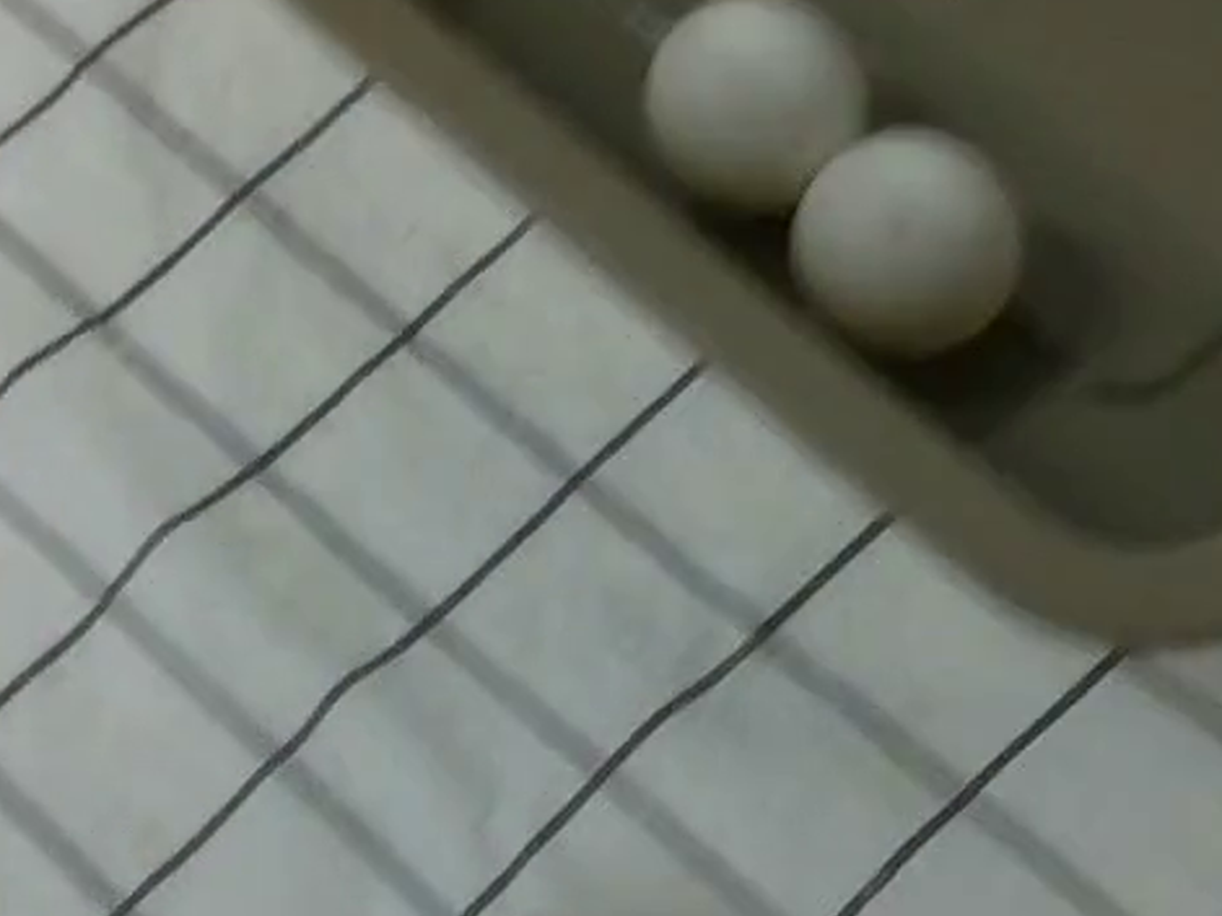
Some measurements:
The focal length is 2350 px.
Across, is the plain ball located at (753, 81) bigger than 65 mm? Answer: no
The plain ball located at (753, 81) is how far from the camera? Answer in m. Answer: 0.423 m
